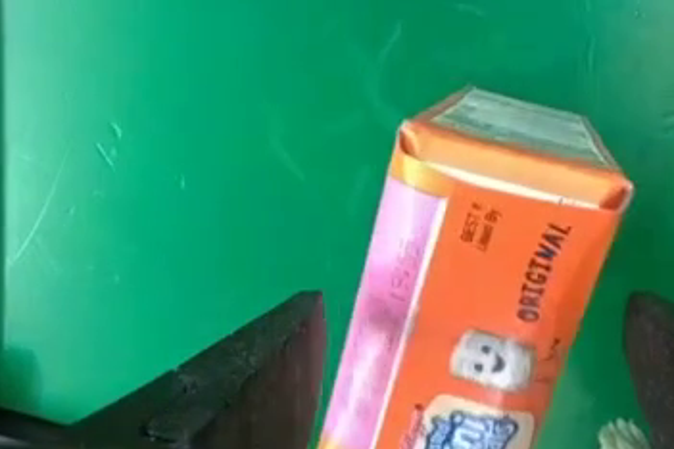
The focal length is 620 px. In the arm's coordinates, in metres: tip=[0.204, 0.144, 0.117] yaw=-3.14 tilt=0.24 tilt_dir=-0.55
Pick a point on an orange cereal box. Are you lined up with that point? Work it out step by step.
Orange cereal box: pixel (484, 329)
Going straight down, the gripper lands at: (477, 317)
Error right in the image ≈ 0.002 m
Error up in the image ≈ -0.002 m
Image right, in the arm's axes = (cos(yaw), sin(yaw)) = (cos(-3.14), sin(-3.14)) = (-1.000, -0.002)
Image up, in the arm's axes = (-sin(yaw), cos(yaw)) = (0.002, -1.000)
Move = error right × image right + error up × image up = 0.002 × (-1.000, -0.002) + (-0.002) × (0.002, -1.000) = (-0.002, 0.002) m
Target = tip + move = (0.204, 0.144) + (-0.002, 0.002) = (0.202, 0.146) m
Length of the move = √((-0.002)² + 0.002²) = 0.003 m
Lined up (within 0.02 m)? 0.003 < 0.02, so yes
